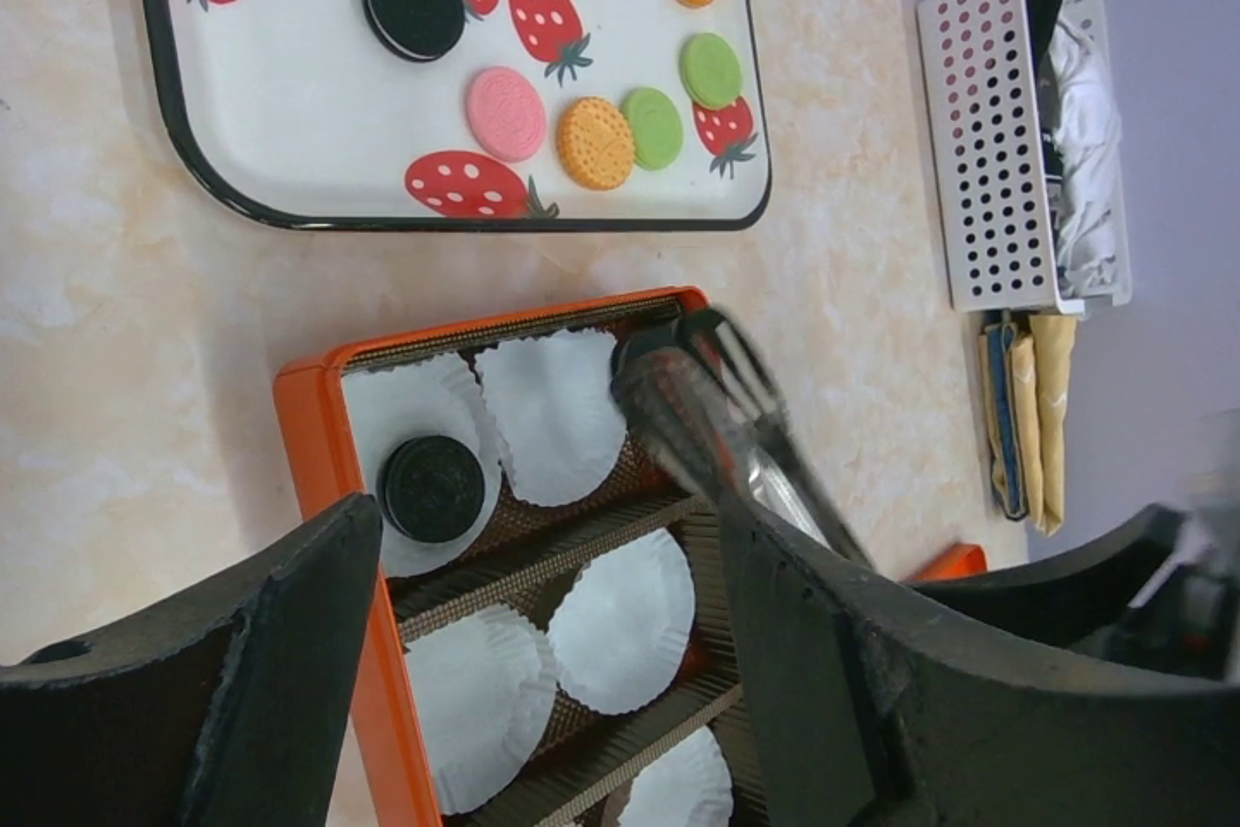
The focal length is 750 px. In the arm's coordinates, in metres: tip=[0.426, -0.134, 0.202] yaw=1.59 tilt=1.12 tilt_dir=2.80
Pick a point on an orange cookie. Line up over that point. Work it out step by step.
Orange cookie: pixel (596, 138)
Where the gripper would land: (273, 509)
Offset right in the image: about 0.151 m
Offset up in the image: about 0.193 m
Image right, in the arm's axes = (cos(yaw), sin(yaw)) = (cos(1.59), sin(1.59)) = (-0.019, 1.000)
Image up, in the arm's axes = (-sin(yaw), cos(yaw)) = (-1.000, -0.019)
Move = offset right * image right + offset up * image up = 0.151 * (-0.019, 1.000) + 0.193 * (-1.000, -0.019) = (-0.196, 0.147) m
Goal = tip + move = (0.426, -0.134) + (-0.196, 0.147) = (0.230, 0.013) m
Distance to move = sqrt((-0.196)^2 + 0.147^2) = 0.245 m
Lined up before moving (within 0.02 m)? 0.245 >= 0.02, so no
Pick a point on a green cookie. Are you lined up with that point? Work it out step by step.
Green cookie: pixel (653, 116)
Where the gripper would land: (273, 509)
Offset right in the image: about 0.195 m
Offset up in the image: about 0.222 m
Image right, in the arm's axes = (cos(yaw), sin(yaw)) = (cos(1.59), sin(1.59)) = (-0.019, 1.000)
Image up, in the arm's axes = (-sin(yaw), cos(yaw)) = (-1.000, -0.019)
Move = offset right * image right + offset up * image up = 0.195 * (-0.019, 1.000) + 0.222 * (-1.000, -0.019) = (-0.226, 0.191) m
Goal = tip + move = (0.426, -0.134) + (-0.226, 0.191) = (0.200, 0.057) m
Distance to move = sqrt((-0.226)^2 + 0.191^2) = 0.296 m
Lined up (within 0.02 m)? 0.296 >= 0.02, so no
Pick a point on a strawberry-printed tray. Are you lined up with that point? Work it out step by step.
Strawberry-printed tray: pixel (312, 121)
Where the gripper would land: (273, 509)
Offset right in the image: about 0.004 m
Offset up in the image: about 0.159 m
Image right, in the arm's axes = (cos(yaw), sin(yaw)) = (cos(1.59), sin(1.59)) = (-0.019, 1.000)
Image up, in the arm's axes = (-sin(yaw), cos(yaw)) = (-1.000, -0.019)
Move = offset right * image right + offset up * image up = 0.004 * (-0.019, 1.000) + 0.159 * (-1.000, -0.019) = (-0.159, 0.001) m
Goal = tip + move = (0.426, -0.134) + (-0.159, 0.001) = (0.267, -0.133) m
Distance to move = sqrt((-0.159)^2 + 0.001^2) = 0.159 m
Lined up (within 0.02 m)? 0.159 >= 0.02, so no
